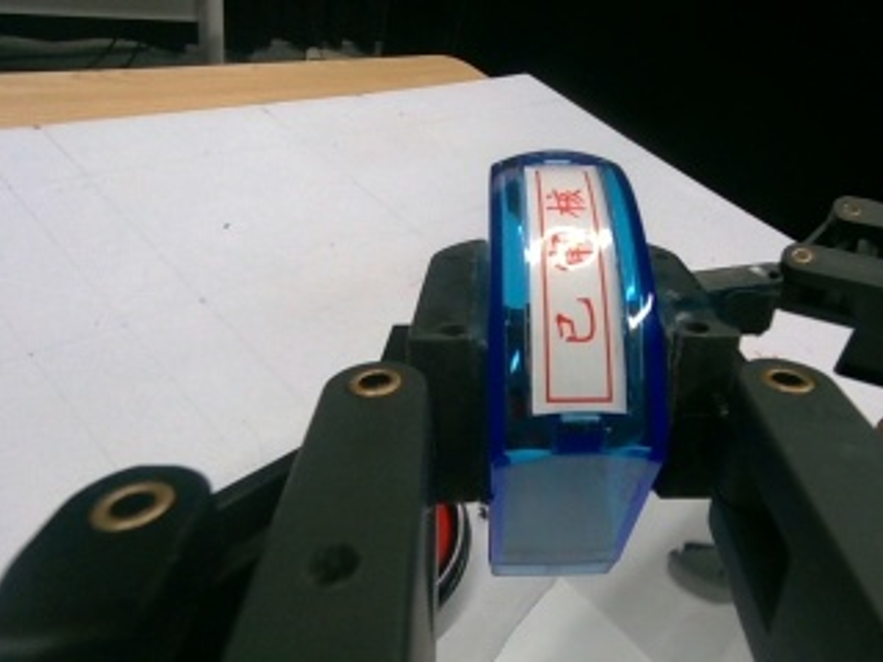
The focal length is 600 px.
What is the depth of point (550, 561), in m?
0.108
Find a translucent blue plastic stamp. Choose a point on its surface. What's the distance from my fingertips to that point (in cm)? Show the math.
Where the fingertips would meet: at (545, 305), depth ≈ 10.8 cm
Translucent blue plastic stamp: at (578, 346), depth ≈ 8.6 cm
Forward = object depth - fingertip depth = 8.6 - 10.8 = -2.2 cm
Right of the fingertips ≈ 0.4 cm
Down from the fingertips ≈ 0.7 cm
Total distance = √(forward² + right² + down²) = √((-2.2)² + 0.4² + 0.7²) = 2.3 cm
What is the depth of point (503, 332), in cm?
8.7
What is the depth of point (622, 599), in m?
0.206
